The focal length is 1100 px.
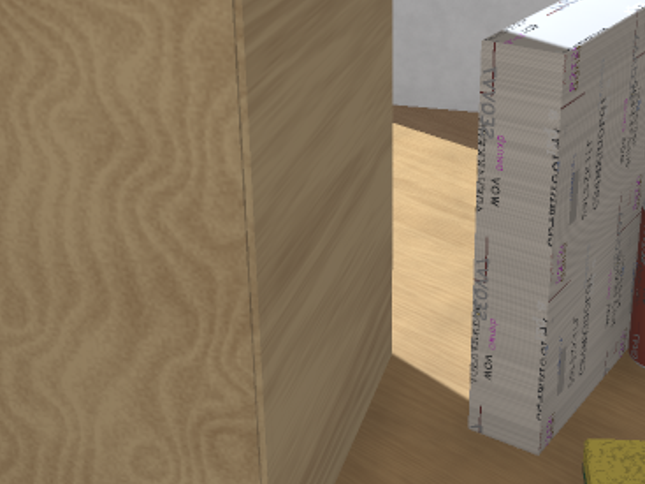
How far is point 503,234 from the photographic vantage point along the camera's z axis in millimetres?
700

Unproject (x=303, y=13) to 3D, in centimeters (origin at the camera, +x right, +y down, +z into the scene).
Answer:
(-1.0, -11.7, 56.0)

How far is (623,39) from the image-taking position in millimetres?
695

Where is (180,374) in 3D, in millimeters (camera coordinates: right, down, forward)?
(-72, 67, 575)

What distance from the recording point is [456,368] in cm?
85.1

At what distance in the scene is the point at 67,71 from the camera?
1.689 feet

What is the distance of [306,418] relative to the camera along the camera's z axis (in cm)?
65.3

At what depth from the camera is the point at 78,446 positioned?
0.618m

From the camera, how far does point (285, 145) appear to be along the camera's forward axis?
0.557 metres

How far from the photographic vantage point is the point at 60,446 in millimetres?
622

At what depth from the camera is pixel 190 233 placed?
0.535 m
